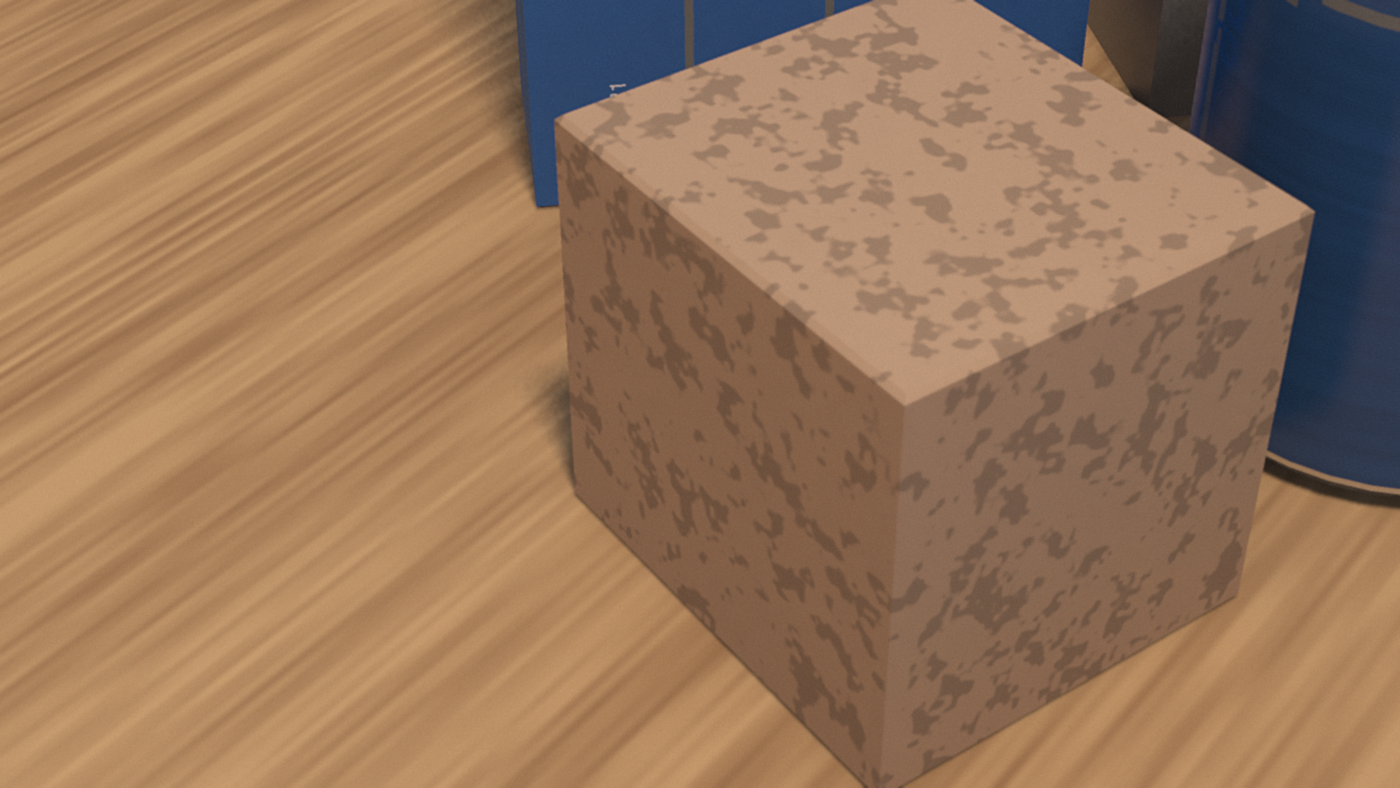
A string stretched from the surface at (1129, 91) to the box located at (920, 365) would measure 17.7 centimetres.
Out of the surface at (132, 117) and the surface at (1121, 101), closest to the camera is the surface at (1121, 101).
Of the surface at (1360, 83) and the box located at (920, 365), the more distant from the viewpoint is the surface at (1360, 83).
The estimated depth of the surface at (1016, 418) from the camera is 24.3 centimetres.
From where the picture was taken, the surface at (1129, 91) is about 39.5 centimetres away.
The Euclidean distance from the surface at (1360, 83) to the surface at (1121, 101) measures 2.9 centimetres.
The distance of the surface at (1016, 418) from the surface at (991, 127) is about 4.4 centimetres.
